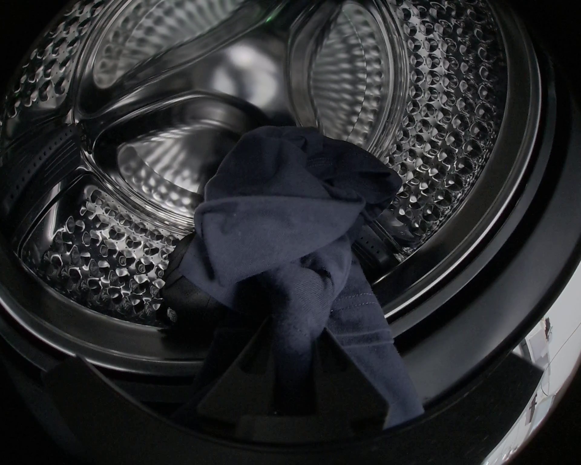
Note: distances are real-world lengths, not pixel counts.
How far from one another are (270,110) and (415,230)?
24.8 cm

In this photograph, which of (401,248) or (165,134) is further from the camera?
(401,248)

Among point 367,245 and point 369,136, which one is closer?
point 367,245

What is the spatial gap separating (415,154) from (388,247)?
0.520 ft

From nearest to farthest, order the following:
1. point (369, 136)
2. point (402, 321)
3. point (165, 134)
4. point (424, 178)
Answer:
point (402, 321) < point (165, 134) < point (424, 178) < point (369, 136)

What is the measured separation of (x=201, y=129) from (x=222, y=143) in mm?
31

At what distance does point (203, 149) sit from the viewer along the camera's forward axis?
17.5 centimetres

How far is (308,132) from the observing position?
9.5 centimetres

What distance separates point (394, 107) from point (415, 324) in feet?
1.079

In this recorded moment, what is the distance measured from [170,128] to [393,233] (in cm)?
33.4

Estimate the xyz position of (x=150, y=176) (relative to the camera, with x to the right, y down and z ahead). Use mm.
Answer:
(-205, -81, 176)

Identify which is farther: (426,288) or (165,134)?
(165,134)

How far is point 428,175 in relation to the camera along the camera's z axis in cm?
17.7

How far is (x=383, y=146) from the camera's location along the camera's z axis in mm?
245

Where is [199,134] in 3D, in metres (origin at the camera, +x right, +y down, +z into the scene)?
(-0.112, -0.120, 0.159)

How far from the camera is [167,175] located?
0.615ft

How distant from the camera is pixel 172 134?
0.146 meters

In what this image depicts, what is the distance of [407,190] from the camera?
0.206 m

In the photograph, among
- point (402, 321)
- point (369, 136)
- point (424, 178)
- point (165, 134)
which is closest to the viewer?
point (402, 321)

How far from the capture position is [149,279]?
15.7 centimetres

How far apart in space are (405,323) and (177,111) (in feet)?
0.938

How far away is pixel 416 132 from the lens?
18.2 cm

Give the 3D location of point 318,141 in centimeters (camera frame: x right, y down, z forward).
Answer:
(1.9, -6.1, 9.7)
